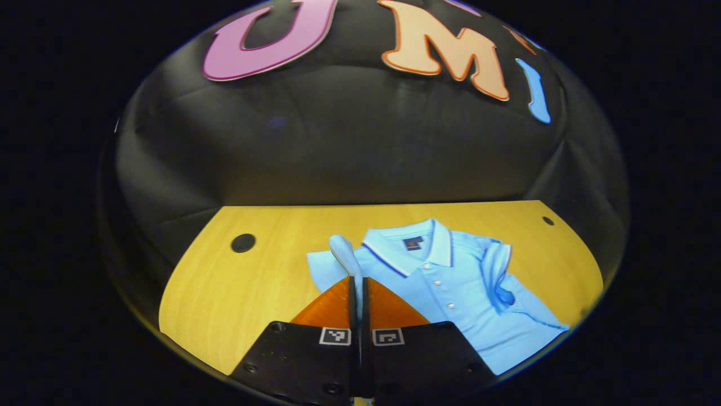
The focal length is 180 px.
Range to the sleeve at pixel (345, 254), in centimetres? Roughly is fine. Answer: 16 centimetres
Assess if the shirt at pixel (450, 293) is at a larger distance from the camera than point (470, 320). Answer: yes
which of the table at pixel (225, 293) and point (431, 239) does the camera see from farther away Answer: point (431, 239)
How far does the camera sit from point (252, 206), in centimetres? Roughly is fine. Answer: 39 centimetres
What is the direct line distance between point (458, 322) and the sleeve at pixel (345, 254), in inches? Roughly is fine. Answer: 7 inches
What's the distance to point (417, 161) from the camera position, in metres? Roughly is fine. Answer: 0.34 metres
